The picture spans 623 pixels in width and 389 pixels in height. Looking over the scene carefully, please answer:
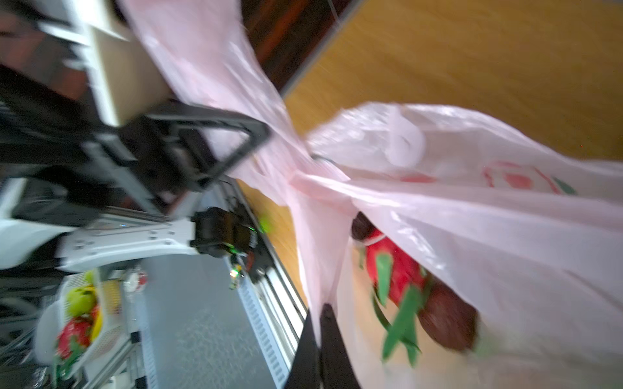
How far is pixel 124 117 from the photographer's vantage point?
15.5 cm

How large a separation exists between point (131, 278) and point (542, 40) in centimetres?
117.2

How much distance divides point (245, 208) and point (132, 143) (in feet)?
1.503

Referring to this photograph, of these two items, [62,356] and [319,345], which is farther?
[62,356]

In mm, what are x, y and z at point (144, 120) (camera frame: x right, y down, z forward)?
(-117, -45, 146)

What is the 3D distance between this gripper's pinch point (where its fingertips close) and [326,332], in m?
0.021

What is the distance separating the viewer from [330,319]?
8.1cm

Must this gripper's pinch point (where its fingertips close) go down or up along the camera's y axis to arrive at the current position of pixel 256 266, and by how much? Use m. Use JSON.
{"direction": "down", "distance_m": 0.116}

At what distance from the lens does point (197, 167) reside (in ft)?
0.577

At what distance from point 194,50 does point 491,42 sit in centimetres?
52.3

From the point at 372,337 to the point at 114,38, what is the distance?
1.488ft

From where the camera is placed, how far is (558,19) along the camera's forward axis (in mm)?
368

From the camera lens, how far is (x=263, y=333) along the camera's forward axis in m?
0.469

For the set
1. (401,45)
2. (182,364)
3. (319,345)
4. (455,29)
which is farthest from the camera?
(182,364)

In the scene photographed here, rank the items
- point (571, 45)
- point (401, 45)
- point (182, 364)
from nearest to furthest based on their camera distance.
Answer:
point (571, 45), point (401, 45), point (182, 364)

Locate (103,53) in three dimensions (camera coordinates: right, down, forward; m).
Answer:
(-0.128, -0.077, 0.130)

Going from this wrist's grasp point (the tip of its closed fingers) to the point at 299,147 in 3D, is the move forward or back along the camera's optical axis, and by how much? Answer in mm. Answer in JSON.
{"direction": "forward", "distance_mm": 74}

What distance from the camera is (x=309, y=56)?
2.231ft

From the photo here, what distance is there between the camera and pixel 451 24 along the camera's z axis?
458 mm

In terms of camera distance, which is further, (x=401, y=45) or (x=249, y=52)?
(x=401, y=45)

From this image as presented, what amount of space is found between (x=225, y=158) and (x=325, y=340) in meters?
0.145

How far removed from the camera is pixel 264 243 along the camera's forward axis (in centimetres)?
53.1

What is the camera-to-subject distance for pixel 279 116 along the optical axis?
6.16 inches

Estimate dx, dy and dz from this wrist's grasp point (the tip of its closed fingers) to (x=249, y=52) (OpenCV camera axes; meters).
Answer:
(-0.042, -0.132, 0.040)

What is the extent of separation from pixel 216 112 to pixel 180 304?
0.661m

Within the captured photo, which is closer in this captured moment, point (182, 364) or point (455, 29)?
point (455, 29)

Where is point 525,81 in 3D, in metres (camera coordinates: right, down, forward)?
(0.349, -0.174, 0.366)
